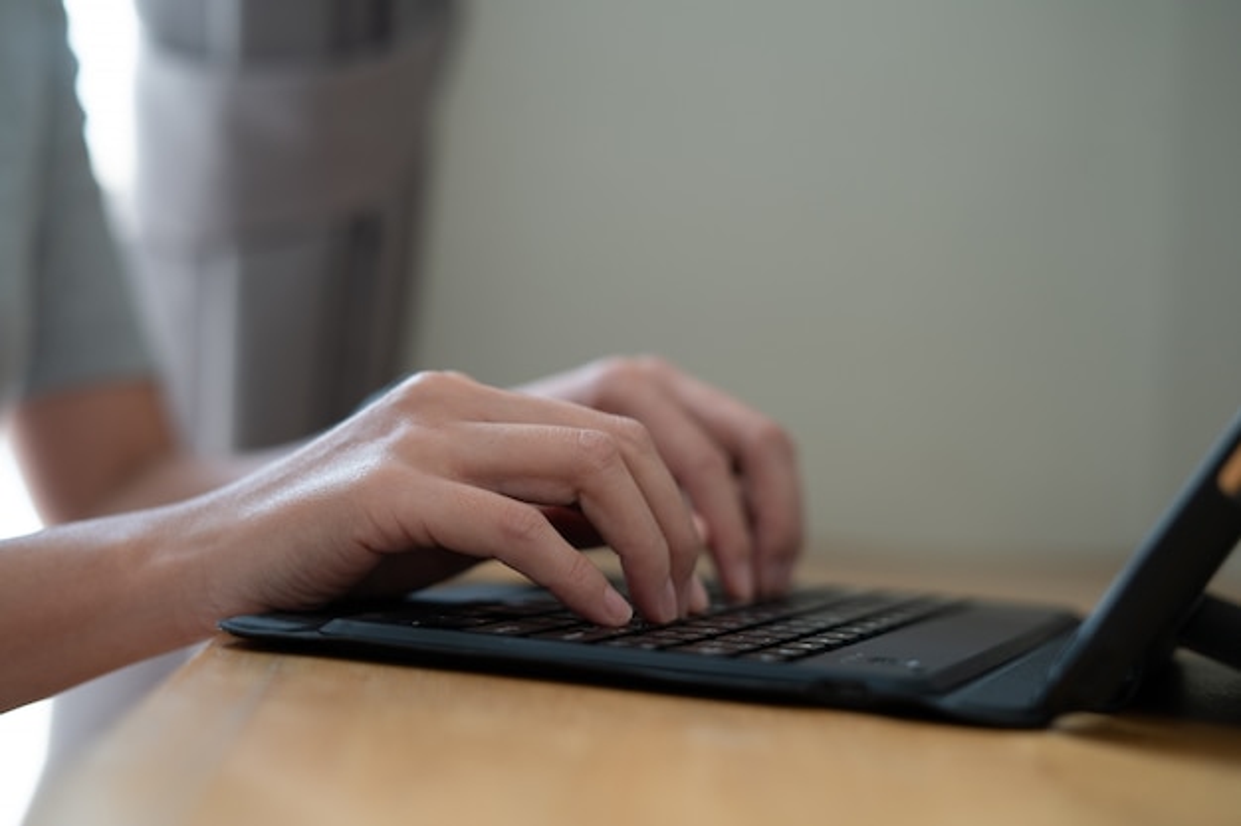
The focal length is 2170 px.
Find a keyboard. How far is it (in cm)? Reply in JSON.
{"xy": [700, 630], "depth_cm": 55.9}
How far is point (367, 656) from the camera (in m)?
0.533
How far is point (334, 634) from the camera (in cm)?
53.0
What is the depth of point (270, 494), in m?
0.581
